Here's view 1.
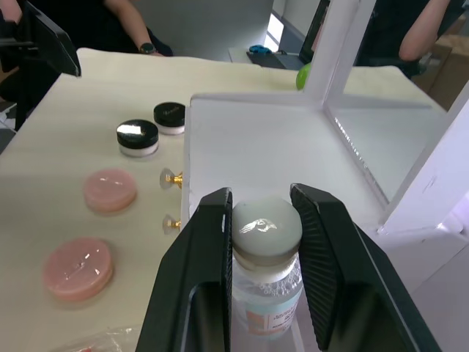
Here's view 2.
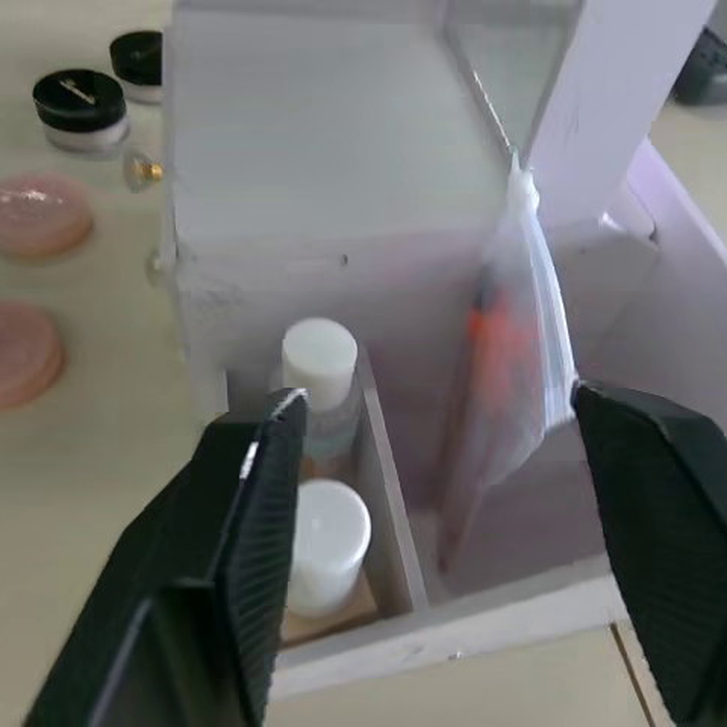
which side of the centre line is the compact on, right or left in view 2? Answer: left
